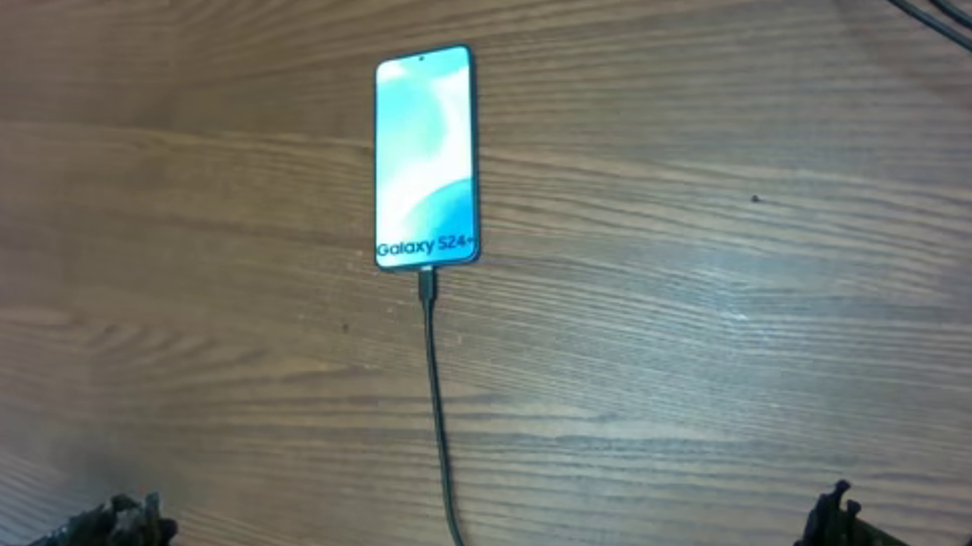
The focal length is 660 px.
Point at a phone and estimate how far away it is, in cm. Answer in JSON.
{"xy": [425, 97], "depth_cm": 46.4}
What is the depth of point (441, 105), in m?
0.459
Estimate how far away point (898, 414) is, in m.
0.355
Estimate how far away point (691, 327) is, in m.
0.394
